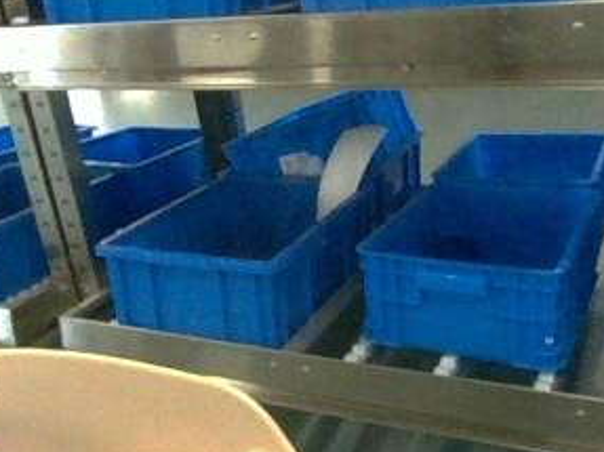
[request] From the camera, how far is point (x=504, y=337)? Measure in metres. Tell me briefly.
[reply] 1.32 m from the camera.
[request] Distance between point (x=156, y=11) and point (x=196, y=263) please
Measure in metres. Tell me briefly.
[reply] 0.42 m
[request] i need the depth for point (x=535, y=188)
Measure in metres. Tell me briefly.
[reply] 1.63 m, roughly.
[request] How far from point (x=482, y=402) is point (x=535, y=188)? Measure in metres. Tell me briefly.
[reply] Looks like 0.53 m.
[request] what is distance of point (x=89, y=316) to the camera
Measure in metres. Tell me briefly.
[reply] I'd say 1.58 m.
